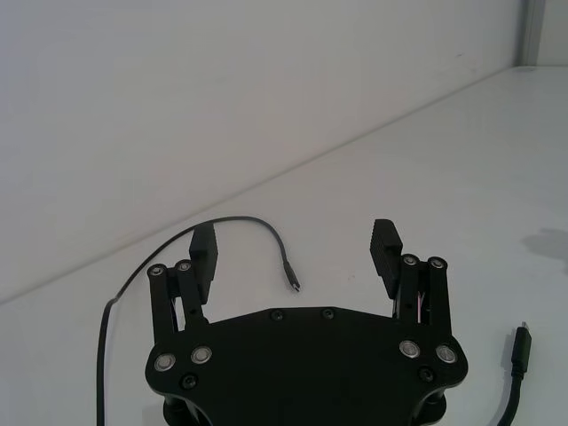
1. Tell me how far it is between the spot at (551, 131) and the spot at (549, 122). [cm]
About 4.2 centimeters
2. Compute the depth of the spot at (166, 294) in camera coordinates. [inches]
About 5.7 inches
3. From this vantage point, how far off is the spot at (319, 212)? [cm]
About 50.3 centimeters
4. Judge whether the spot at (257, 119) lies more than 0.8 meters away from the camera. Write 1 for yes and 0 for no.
0
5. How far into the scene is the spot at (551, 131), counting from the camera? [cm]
About 51.7 centimeters
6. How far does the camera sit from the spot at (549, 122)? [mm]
About 547 millimeters
